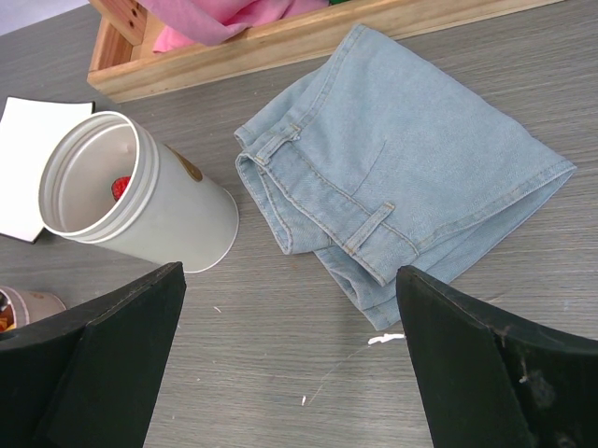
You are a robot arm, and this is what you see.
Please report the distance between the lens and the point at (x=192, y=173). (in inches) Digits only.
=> 13.1
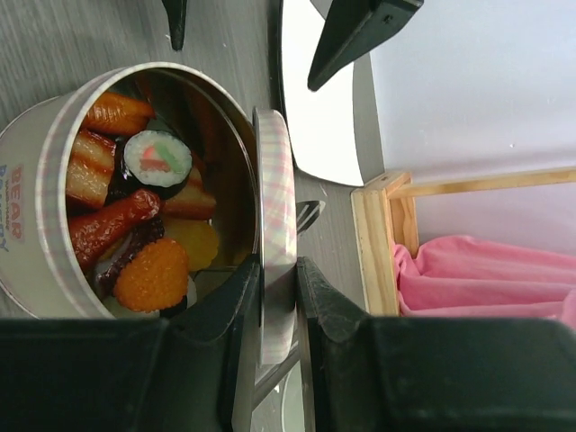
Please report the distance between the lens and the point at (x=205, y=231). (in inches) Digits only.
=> 8.1
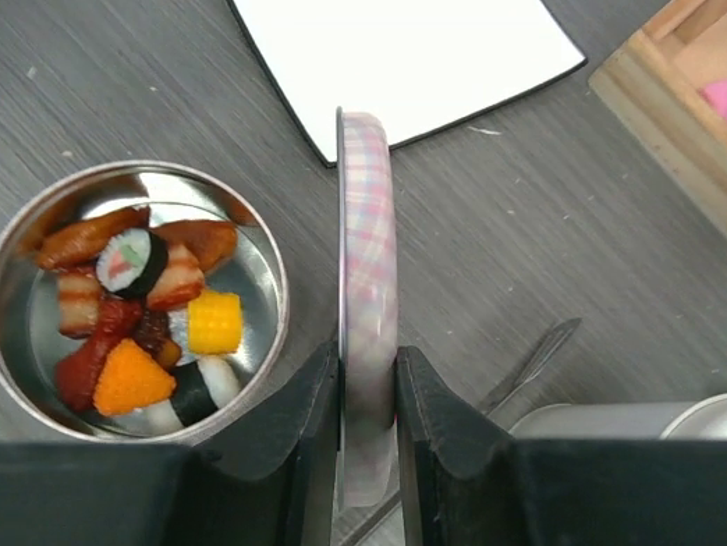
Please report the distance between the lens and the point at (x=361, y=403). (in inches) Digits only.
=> 5.1
